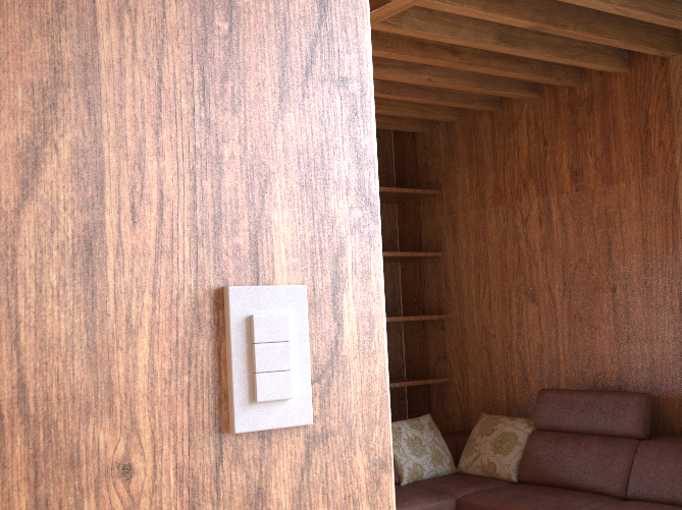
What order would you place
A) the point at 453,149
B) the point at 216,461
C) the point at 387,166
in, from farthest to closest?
the point at 387,166
the point at 453,149
the point at 216,461

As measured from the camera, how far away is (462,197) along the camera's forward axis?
538 cm

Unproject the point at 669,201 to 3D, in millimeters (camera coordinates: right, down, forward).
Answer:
(1522, -249, 4290)

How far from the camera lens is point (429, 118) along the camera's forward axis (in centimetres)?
526

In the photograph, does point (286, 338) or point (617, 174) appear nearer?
point (286, 338)

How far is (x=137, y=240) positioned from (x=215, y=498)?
0.74ft

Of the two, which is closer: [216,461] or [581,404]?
[216,461]

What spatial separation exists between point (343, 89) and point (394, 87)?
3895mm

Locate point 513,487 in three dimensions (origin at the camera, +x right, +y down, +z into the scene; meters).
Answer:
(0.82, 1.11, 4.34)

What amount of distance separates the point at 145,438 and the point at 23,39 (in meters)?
0.33

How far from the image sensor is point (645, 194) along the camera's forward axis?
14.4ft

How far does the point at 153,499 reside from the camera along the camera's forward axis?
28.0 inches

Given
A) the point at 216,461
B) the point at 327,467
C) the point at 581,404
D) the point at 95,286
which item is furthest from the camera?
the point at 581,404

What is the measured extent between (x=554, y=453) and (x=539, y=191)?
1400 mm

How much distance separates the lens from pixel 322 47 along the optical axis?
86 cm

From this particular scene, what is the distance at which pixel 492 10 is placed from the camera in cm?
353

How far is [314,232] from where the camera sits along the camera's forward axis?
0.83 meters

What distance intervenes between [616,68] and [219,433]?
4.07 meters

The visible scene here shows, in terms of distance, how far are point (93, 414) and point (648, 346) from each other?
4043mm

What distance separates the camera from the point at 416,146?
5.72 m

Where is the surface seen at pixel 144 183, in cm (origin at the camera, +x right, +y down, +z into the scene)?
(-16, -6, 73)

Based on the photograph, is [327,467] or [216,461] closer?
[216,461]

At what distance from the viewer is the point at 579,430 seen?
4.38 m
